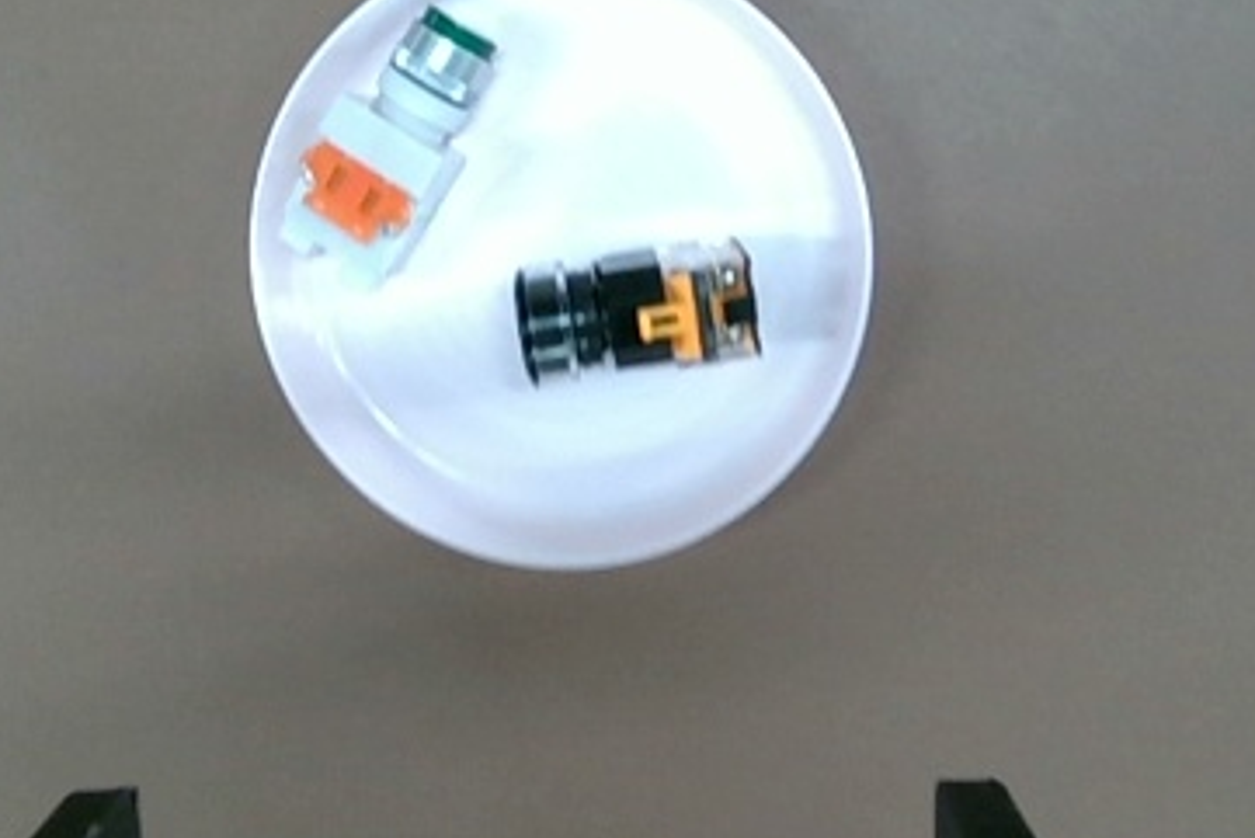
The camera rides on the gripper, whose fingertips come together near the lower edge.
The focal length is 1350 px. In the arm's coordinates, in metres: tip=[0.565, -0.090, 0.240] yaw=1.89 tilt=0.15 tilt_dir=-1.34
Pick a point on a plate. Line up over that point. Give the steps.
Plate: pixel (582, 488)
Spot straight below the gripper: (702, 430)
Gap right in the picture: about -0.038 m
Gap up in the picture: about -0.018 m
Picture right, in the arm's axes = (cos(yaw), sin(yaw)) = (cos(1.89), sin(1.89)) = (-0.314, 0.949)
Picture up, in the arm's axes = (-sin(yaw), cos(yaw)) = (-0.949, -0.314)
Move = gap right * picture right + gap up * picture up = -0.038 * (-0.314, 0.949) + (-0.018) * (-0.949, -0.314) = (0.029, -0.030) m
Target = tip + move = (0.565, -0.090) + (0.029, -0.030) = (0.594, -0.120) m
Length of the move = sqrt(0.029^2 + (-0.030)^2) = 0.042 m
Lined up already (within 0.02 m)? 0.042 >= 0.02, so no
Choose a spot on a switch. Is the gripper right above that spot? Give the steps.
Switch: pixel (377, 158)
Spot straight below the gripper: (702, 430)
Gap right in the picture: about -0.090 m
Gap up in the picture: about 0.084 m
Picture right, in the arm's axes = (cos(yaw), sin(yaw)) = (cos(1.89), sin(1.89)) = (-0.314, 0.949)
Picture up, in the arm's axes = (-sin(yaw), cos(yaw)) = (-0.949, -0.314)
Move = gap right * picture right + gap up * picture up = -0.090 * (-0.314, 0.949) + 0.084 * (-0.949, -0.314) = (-0.051, -0.112) m
Target = tip + move = (0.565, -0.090) + (-0.051, -0.112) = (0.514, -0.202) m
Length of the move = sqrt((-0.051)^2 + (-0.112)^2) = 0.123 m
Lined up (within 0.02 m)? 0.123 >= 0.02, so no
